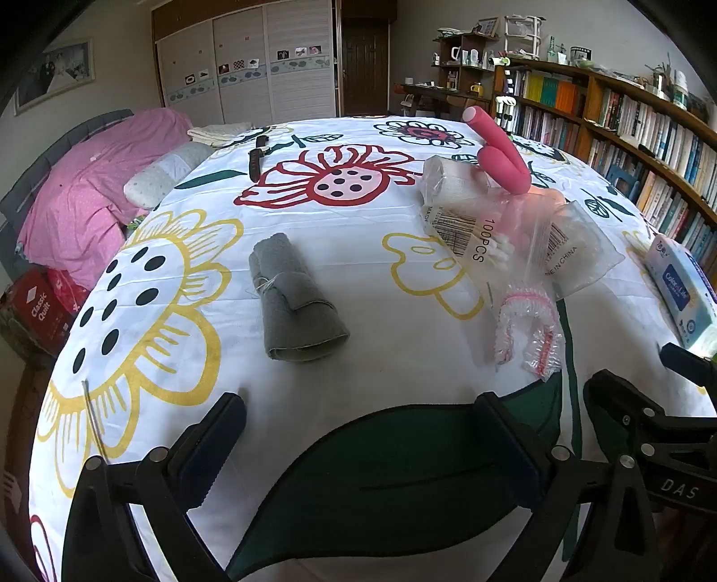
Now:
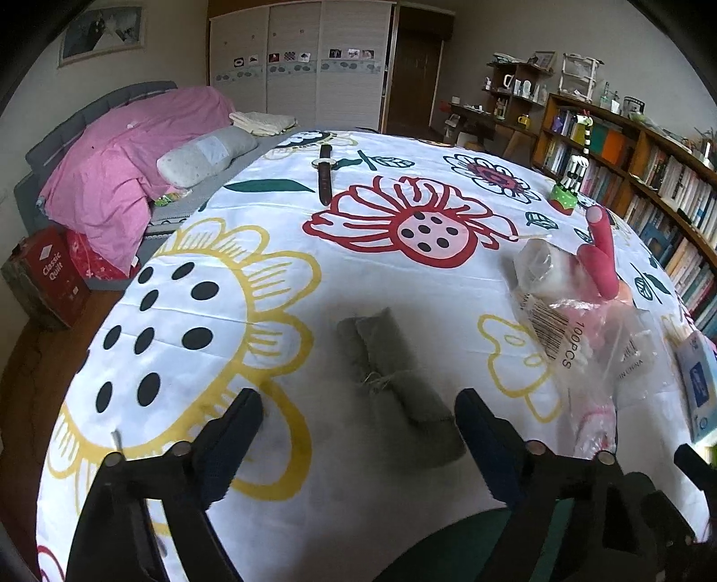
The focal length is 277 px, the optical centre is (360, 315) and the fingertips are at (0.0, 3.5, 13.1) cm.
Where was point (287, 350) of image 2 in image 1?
[210, 287]
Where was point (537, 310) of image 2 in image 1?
[441, 218]
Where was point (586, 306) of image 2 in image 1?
[494, 204]
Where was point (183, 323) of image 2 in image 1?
[137, 289]
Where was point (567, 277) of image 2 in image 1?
[469, 183]
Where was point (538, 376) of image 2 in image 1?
[451, 277]
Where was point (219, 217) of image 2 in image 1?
[168, 210]
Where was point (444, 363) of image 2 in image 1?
[344, 275]
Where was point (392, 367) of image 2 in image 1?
[277, 271]
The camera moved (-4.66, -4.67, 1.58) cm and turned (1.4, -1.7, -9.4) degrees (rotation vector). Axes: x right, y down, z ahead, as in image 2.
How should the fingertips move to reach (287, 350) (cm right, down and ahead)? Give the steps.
Same point in image 1: (210, 287)
Lens distortion: too large to triangulate
Depth by eye ≈ 14.2 cm
Right of the camera ≈ -3.9 cm
Down from the camera ≈ 1.8 cm
From the fingertips = (right, down, depth) - fingertips = (-3.9, 1.8, 14.2) - (0.0, 3.5, 13.1) = (-3.9, -1.7, 1.1) cm
Between the fingers? no
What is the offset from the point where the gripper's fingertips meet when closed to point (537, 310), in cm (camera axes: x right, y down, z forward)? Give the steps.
Same point in image 1: (441, 218)
Lens distortion: too large to triangulate
Depth by eye ≈ 15.2 cm
Right of the camera ≈ 11.4 cm
Down from the camera ≈ -0.3 cm
From the fingertips = (right, down, depth) - fingertips = (11.4, -0.3, 15.2) - (0.0, 3.5, 13.1) = (11.4, -3.8, 2.1) cm
Between the fingers? no
